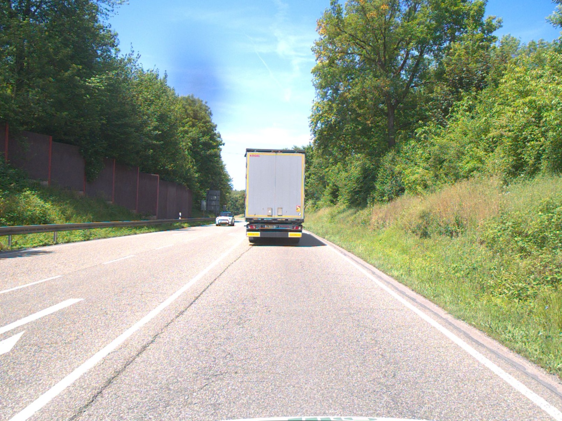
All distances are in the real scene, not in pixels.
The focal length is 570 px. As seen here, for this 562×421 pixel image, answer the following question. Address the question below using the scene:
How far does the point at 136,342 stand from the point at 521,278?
23.6ft

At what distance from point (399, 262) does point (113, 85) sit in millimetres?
32667

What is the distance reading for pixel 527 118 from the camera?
16645 millimetres

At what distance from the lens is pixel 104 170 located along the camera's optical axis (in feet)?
141

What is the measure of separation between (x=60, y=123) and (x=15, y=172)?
480 centimetres

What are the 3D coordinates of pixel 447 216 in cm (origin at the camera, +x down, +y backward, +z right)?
(20, -1803, 535)

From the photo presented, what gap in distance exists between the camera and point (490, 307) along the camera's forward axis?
872cm

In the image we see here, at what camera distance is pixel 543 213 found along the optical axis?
36.3 feet

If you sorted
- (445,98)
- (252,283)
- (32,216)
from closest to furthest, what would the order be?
(252,283)
(32,216)
(445,98)

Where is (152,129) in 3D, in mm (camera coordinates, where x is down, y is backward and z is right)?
(-6376, -47526, -10654)

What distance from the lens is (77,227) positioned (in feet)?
90.9

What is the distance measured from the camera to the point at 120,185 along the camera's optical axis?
45.3 metres

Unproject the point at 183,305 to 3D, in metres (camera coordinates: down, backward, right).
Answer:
(1.44, -9.10, -1.54)

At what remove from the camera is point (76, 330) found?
7.23m

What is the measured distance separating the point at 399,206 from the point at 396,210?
0.80 metres

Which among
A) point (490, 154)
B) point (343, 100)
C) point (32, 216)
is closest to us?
point (490, 154)

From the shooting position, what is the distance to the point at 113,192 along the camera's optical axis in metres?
44.4

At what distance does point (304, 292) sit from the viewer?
421 inches

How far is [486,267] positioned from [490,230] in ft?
6.02

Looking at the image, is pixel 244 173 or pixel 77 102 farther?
pixel 77 102

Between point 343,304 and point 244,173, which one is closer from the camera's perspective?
point 343,304

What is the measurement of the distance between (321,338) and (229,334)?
1.17 m

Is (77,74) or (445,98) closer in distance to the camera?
(445,98)
